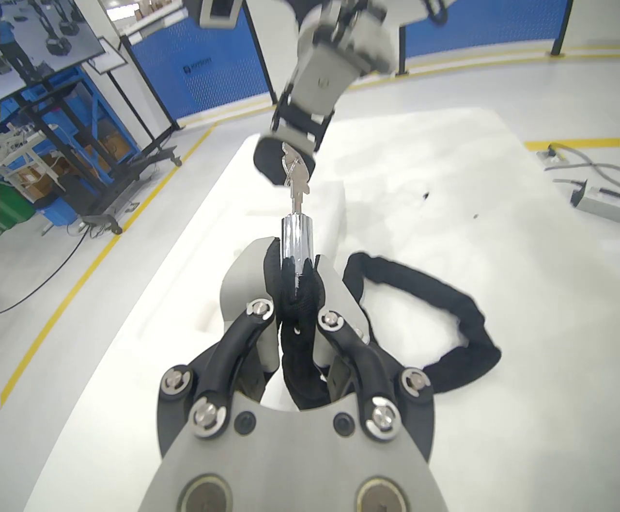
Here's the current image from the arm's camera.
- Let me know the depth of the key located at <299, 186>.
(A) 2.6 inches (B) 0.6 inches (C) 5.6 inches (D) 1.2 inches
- (C) 5.6 inches
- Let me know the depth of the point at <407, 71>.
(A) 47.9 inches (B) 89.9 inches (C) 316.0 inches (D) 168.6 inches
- (B) 89.9 inches
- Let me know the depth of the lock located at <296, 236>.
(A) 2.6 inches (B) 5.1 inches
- (B) 5.1 inches
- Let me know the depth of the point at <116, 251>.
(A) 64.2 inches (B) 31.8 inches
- (A) 64.2 inches
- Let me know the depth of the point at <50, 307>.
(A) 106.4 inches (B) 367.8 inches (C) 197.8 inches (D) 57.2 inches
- (D) 57.2 inches
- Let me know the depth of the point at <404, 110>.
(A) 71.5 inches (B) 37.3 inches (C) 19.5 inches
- (A) 71.5 inches
